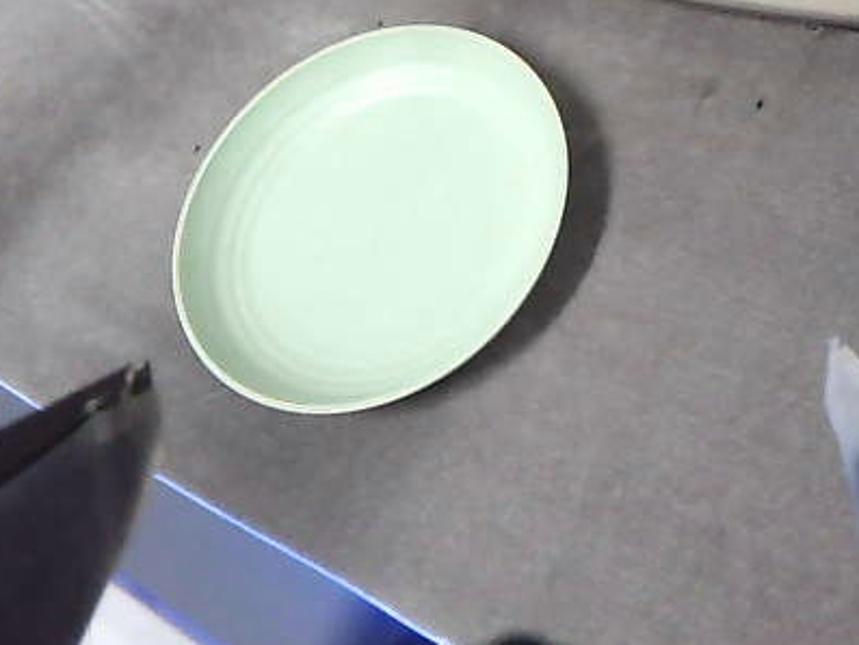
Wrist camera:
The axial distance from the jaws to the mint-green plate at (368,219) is 12 in.
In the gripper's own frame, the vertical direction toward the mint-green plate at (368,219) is down.
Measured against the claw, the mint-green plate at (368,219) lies left.
